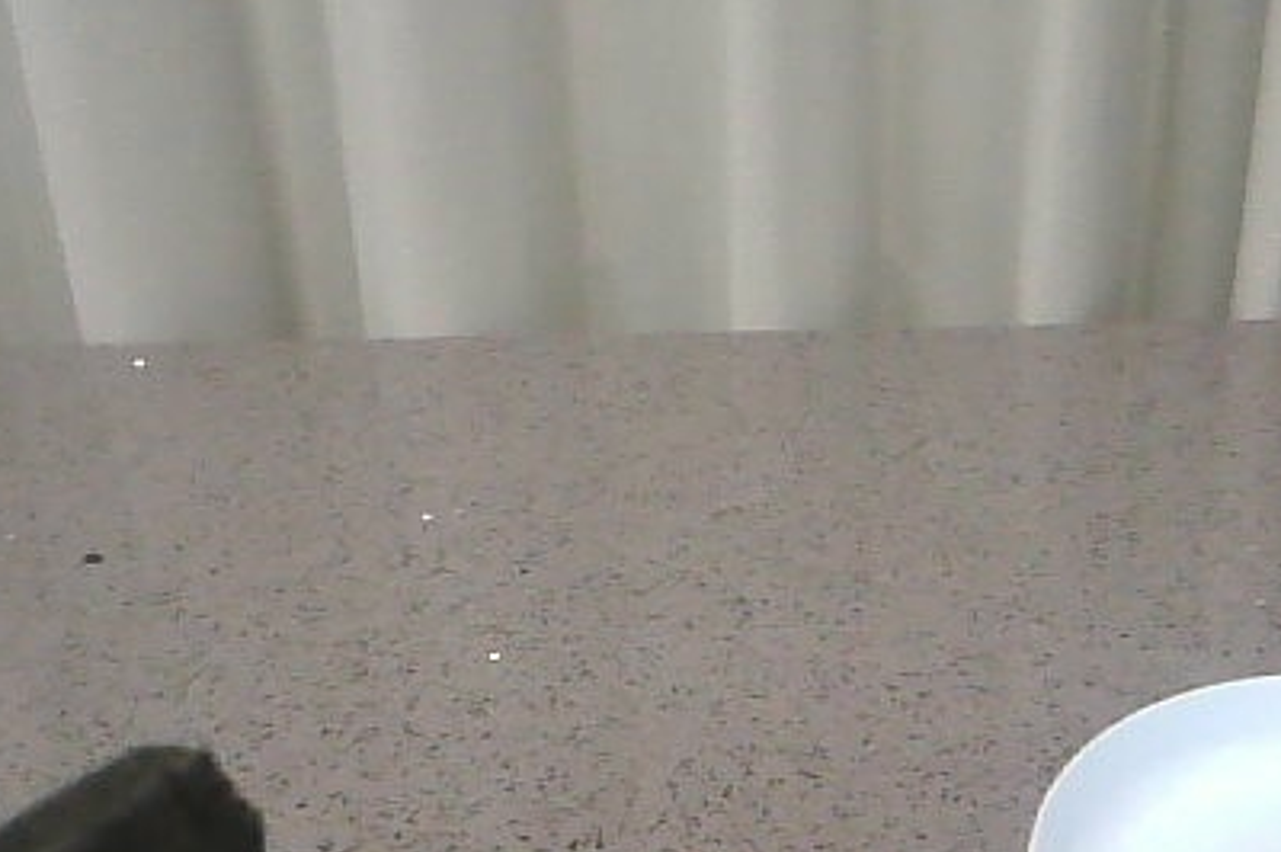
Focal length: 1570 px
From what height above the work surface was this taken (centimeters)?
26.6
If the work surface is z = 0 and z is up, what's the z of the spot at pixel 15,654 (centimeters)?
0.0
